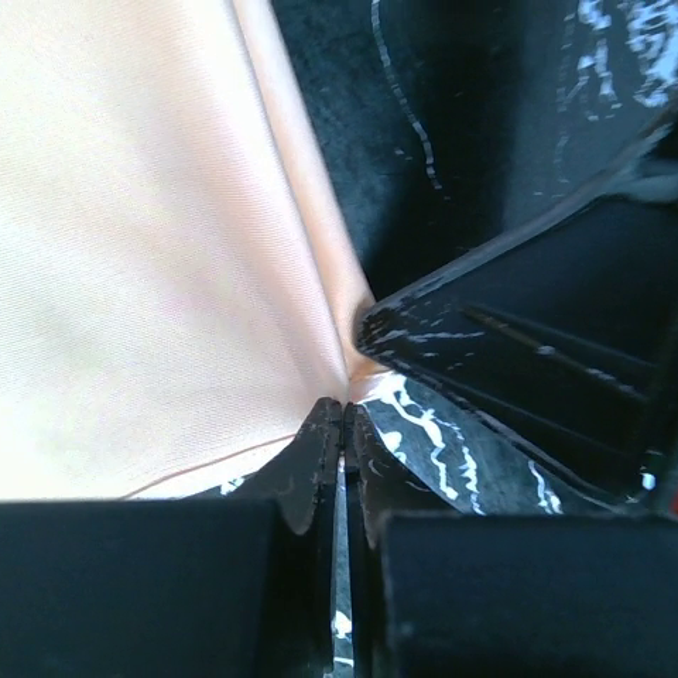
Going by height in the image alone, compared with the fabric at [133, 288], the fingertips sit lower.
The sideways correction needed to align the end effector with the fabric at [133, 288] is 5.1 centimetres left.
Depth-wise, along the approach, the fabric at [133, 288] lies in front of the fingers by 1.3 centimetres.
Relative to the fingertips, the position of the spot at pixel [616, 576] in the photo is lower.
